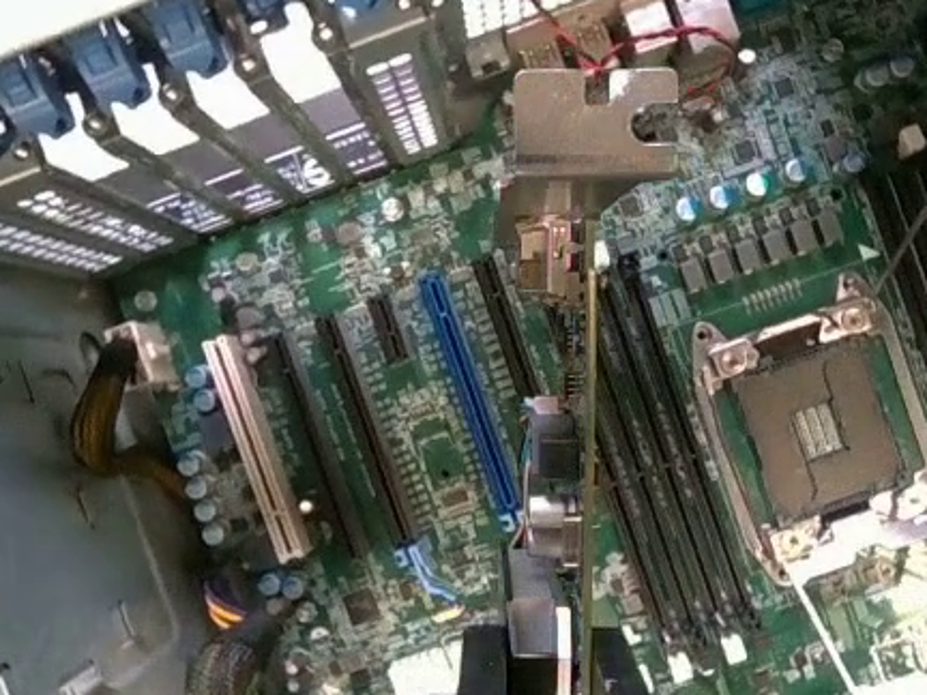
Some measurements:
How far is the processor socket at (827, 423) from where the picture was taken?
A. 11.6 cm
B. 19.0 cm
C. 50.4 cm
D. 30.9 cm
D
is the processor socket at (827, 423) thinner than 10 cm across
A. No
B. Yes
B
